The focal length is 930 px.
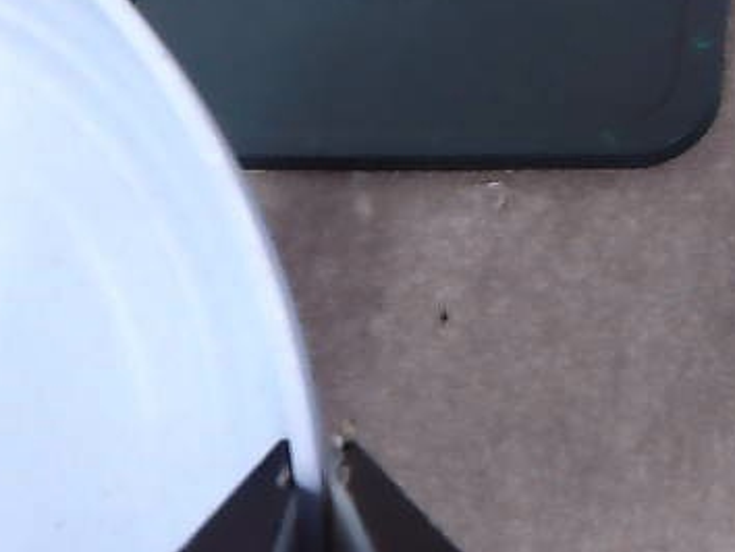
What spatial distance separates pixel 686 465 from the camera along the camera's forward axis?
0.891 feet

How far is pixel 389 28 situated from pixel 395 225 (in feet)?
0.269

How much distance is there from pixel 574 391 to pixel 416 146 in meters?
0.103

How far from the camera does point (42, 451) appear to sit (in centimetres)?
16.9

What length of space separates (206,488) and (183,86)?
0.214ft

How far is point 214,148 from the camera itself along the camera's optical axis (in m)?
0.130

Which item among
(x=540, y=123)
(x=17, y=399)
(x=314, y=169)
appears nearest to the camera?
(x=17, y=399)

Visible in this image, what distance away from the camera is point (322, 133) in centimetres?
35.4

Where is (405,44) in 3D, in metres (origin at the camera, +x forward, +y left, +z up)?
(0.356, -0.014, 0.088)

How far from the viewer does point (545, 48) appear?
0.332 metres

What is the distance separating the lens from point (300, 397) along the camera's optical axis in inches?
4.77

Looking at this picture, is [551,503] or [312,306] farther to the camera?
[312,306]

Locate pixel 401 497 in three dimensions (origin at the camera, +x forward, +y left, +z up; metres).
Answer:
(0.110, -0.004, -0.026)

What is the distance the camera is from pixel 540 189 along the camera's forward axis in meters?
0.319

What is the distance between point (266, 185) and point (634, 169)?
137mm

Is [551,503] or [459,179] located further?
[459,179]

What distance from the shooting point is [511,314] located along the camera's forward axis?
307mm

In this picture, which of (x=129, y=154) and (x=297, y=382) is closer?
(x=297, y=382)

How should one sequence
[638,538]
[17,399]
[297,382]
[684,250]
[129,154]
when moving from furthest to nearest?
[684,250], [638,538], [17,399], [129,154], [297,382]

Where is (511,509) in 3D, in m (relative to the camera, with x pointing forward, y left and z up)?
(0.285, -0.043, -0.071)

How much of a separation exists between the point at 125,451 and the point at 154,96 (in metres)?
0.063

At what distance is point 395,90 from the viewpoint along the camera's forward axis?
350 mm

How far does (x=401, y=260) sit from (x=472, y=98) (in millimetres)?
63
